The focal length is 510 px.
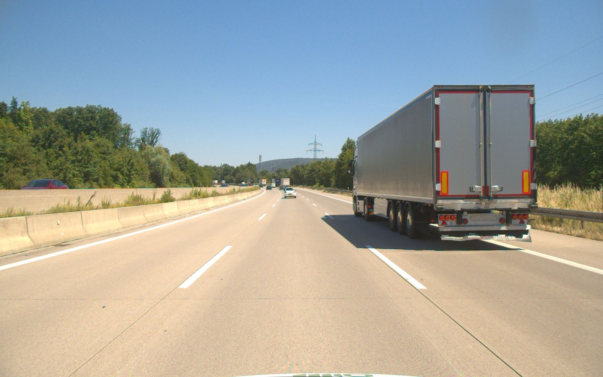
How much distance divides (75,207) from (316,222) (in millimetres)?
9552

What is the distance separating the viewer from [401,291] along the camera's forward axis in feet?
24.3

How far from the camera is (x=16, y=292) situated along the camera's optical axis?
7.47 m

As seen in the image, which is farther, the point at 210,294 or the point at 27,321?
the point at 210,294

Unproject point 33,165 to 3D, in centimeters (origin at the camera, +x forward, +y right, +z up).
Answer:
(6162, -3322, 231)

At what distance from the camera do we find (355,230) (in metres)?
17.9

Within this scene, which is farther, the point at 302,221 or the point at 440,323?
the point at 302,221

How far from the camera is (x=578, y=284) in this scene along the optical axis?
7534 millimetres

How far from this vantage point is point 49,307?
6.45 meters

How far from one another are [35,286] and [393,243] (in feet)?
28.0

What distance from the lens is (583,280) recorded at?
326 inches

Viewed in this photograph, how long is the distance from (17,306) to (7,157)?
62792 millimetres

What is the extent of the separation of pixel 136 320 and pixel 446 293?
419 cm

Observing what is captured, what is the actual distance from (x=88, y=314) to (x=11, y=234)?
809cm

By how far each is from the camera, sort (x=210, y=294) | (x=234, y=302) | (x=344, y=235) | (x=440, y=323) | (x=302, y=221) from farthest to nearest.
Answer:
(x=302, y=221), (x=344, y=235), (x=210, y=294), (x=234, y=302), (x=440, y=323)

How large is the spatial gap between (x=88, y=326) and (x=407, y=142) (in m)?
11.8

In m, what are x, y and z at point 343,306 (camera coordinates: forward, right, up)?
(6.50, 0.48, -1.48)

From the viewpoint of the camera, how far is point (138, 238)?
51.3ft

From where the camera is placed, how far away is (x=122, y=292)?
7341 mm

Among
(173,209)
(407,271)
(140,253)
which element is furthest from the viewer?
(173,209)

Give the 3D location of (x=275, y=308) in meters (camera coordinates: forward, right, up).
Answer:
(6.41, -0.39, -1.48)

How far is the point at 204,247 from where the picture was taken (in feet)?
43.1

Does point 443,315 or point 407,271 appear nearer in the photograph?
point 443,315
